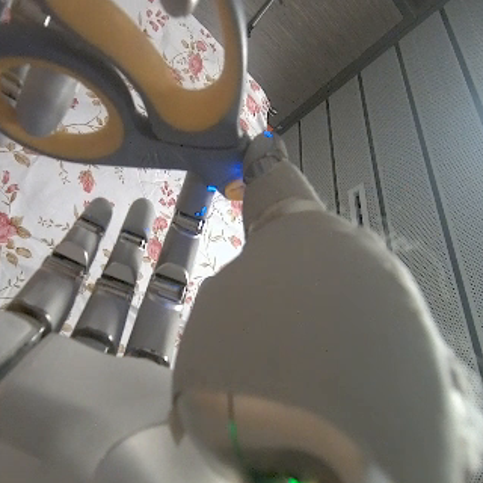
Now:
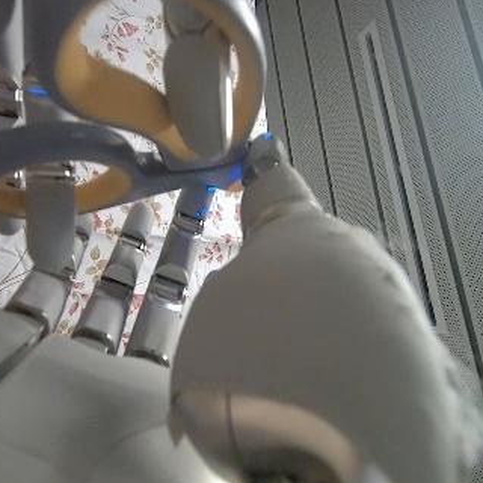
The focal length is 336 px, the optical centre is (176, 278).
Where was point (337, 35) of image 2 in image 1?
[330, 186]
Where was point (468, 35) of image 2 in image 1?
[439, 215]
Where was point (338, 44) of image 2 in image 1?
[330, 193]
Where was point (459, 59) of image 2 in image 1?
[431, 232]
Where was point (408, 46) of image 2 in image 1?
[389, 210]
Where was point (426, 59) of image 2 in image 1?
[403, 225]
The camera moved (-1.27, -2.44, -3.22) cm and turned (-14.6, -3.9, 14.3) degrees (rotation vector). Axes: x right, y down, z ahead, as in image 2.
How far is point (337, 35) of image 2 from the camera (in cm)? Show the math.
Match in image 1: (330, 186)
Lens distortion: small, but non-square pixels can throw off triangulation
Depth by eye ~ 150.4 cm
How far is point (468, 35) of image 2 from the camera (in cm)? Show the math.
Match in image 1: (439, 215)
Lens distortion: small, but non-square pixels can throw off triangulation
Depth by eye ~ 110.5 cm
